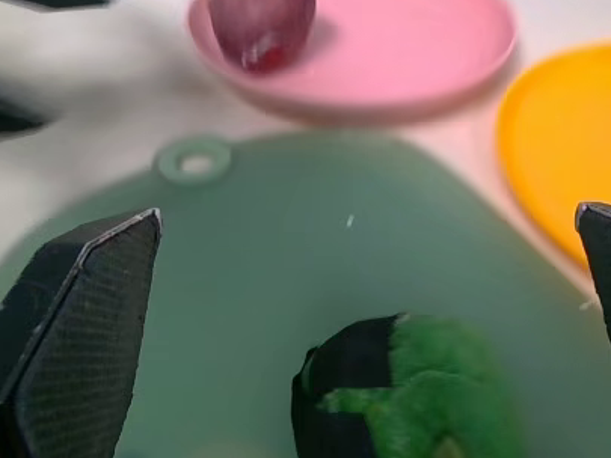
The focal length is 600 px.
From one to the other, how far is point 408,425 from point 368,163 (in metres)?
0.17

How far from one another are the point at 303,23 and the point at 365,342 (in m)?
0.23

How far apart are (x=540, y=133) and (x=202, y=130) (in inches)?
6.76

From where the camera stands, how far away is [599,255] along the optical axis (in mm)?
94

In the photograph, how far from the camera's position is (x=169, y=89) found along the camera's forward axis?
13.07 inches

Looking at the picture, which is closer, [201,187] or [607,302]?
[607,302]

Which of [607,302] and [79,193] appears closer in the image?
[607,302]

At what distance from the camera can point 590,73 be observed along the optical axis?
327 mm

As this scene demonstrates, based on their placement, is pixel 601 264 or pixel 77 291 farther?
pixel 601 264

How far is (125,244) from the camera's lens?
3.38 inches

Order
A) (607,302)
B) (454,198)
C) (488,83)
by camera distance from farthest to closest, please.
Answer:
(488,83), (454,198), (607,302)

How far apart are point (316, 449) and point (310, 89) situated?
219 mm

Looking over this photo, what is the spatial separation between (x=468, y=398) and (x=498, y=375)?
0.01 metres

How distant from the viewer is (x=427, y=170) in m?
0.28

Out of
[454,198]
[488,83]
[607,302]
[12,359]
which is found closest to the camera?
[12,359]

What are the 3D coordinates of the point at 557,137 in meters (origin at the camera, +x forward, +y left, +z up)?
(0.293, -0.125, 0.046)

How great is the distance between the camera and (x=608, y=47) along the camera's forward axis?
334mm

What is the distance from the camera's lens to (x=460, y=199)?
26.6cm

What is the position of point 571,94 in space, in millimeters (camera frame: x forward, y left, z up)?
(317, -144, 73)

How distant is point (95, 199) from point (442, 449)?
0.19 meters

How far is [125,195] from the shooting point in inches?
10.66

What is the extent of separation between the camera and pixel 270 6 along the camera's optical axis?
309 mm

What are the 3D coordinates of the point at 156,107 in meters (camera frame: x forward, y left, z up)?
(0.321, 0.081, 0.066)
